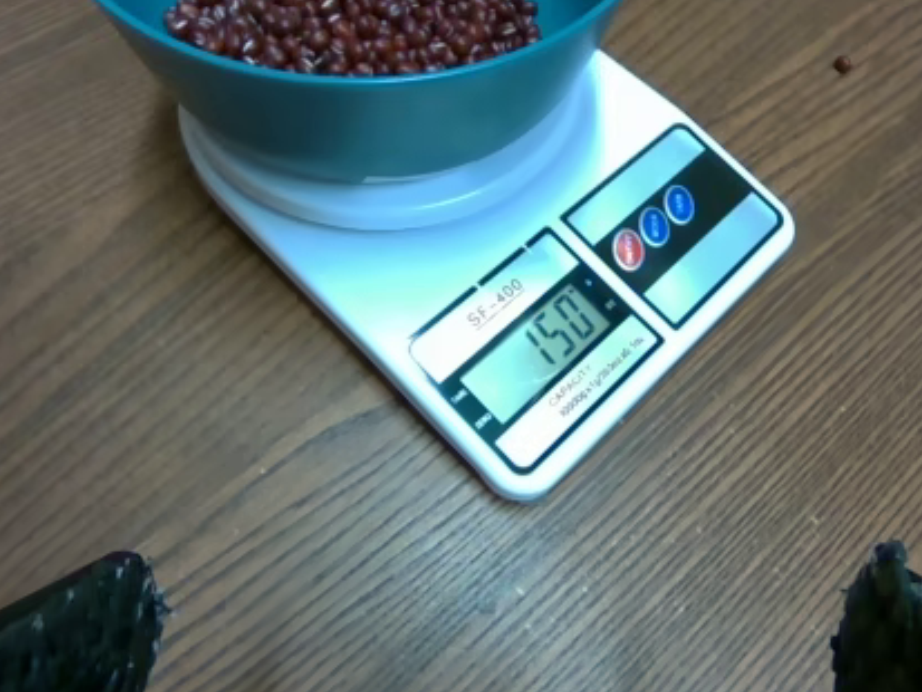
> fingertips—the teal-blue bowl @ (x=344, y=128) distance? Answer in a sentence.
Distance from the claw tips to the teal-blue bowl @ (x=344, y=128) is estimated at 132mm.
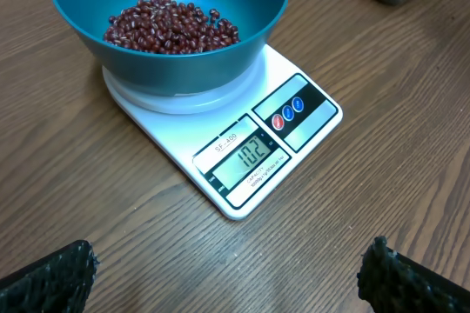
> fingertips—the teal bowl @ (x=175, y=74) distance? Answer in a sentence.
Distance from the claw tips to the teal bowl @ (x=175, y=74) is estimated at 129mm.
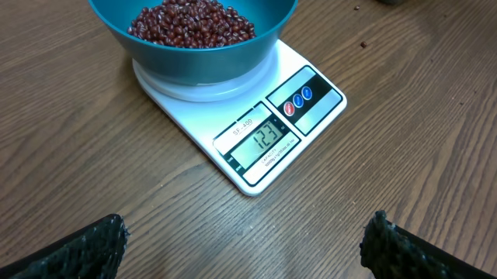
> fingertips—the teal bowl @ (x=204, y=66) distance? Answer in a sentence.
Distance from the claw tips to the teal bowl @ (x=204, y=66) is estimated at 129mm.
